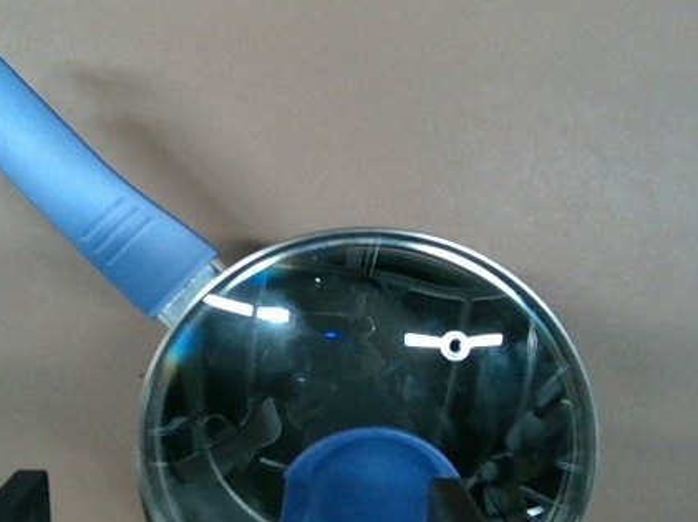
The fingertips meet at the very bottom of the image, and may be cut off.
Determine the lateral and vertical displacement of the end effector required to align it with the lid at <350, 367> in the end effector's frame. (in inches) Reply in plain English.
In the end effector's frame, pointing the fingers straight at the lid at <350, 367> calls for a shift of 1.4 inches to the right and 0.8 inches up.
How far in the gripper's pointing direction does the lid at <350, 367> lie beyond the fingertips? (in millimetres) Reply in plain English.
The lid at <350, 367> lies ahead of the gripper tips, along the gripper axis, by 70 millimetres.
